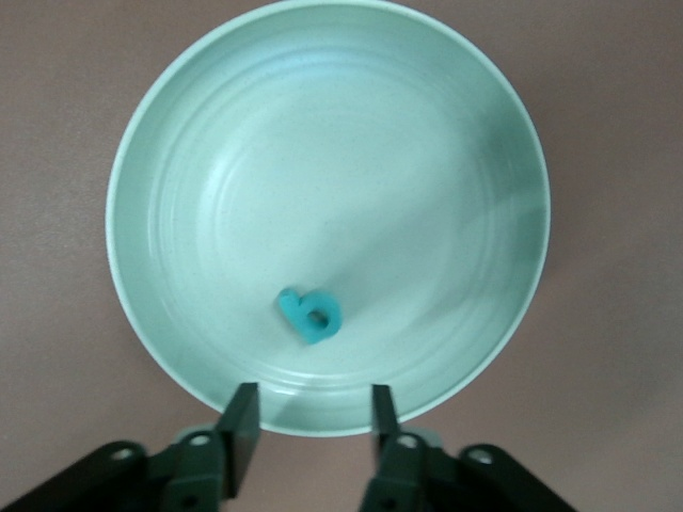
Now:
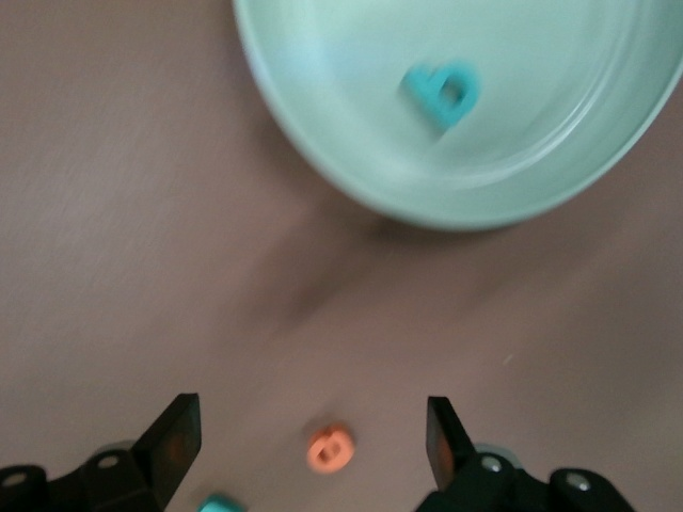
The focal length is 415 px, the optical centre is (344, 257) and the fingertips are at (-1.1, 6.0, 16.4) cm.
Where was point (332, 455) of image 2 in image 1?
out of view
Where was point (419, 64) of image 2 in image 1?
[291, 289]
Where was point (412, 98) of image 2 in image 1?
[283, 315]
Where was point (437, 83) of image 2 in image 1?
[304, 310]
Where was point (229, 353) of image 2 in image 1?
out of view
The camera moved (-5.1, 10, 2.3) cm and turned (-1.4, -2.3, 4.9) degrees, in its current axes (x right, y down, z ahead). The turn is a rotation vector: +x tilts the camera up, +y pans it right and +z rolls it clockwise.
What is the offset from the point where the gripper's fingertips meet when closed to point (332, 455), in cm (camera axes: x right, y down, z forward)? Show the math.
Match in image 1: out of view, so can't triangulate
Depth by eye ≈ 24.0 cm
Right of the camera = (x - centre x) × depth / focal length = (332 - 344) × 24.0 / 415 = -0.7 cm
Down from the camera = (y - centre y) × depth / focal length = (455 - 257) × 24.0 / 415 = 11.5 cm
From the fingertips = (right, down, depth) - fingertips = (-0.7, 11.5, 24.0) - (-1.1, 6.0, 16.4) = (0.4, 5.5, 7.6) cm
Between the fingers? no
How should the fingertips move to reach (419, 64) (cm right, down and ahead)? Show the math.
Match in image 1: (291, 289)
Lens distortion: small
With the camera's turn undone = (291, 289) rotated by (1.4, 2.3, -4.9) degrees = (310, 282)
Shift in y = 282 - 64 = 218 px
Pixels from centre = 282 - 257 = 25 px
Depth = (focal length × move down - pixels from centre × move ahead) / shift = (415 × 10 - 25 × 2.3) / 218 = (4150 - 57.5) / 218 = 4092.5 / 218 = 18.8 cm
Right of the camera = (x - centre x) × depth / focal length = (419 - 344) × 18.8 / 415 = 3.4 cm
Down from the camera = (y - centre y) × depth / focal length = (64 - 257) × 18.8 / 415 = -8.7 cm
From the fingertips = (right, down, depth) - fingertips = (3.4, -8.7, 18.8) - (-1.1, 6.0, 16.4) = (4.5, -14.7, 2.4) cm
Between the fingers? no
